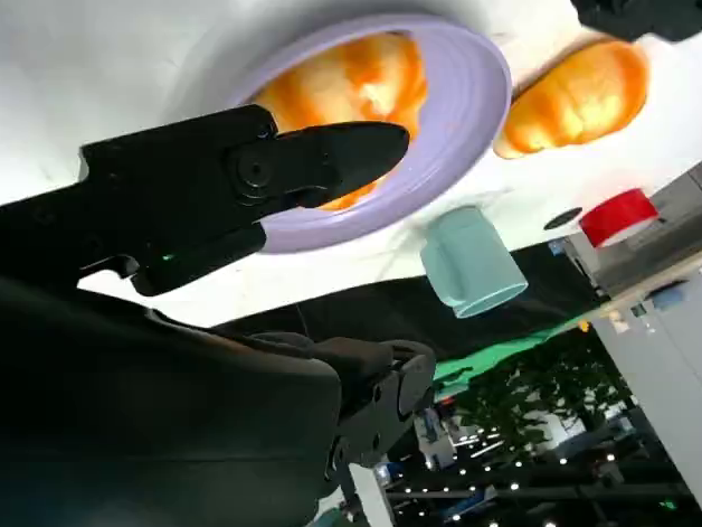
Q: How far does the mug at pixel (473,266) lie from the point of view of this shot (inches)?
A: Looks like 17.0 in.
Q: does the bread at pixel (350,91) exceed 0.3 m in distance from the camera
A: no
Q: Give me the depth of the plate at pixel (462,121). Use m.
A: 0.295 m, roughly.
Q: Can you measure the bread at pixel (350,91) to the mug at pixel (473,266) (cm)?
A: Roughly 27.6 cm in a straight line.
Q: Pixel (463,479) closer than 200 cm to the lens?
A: no
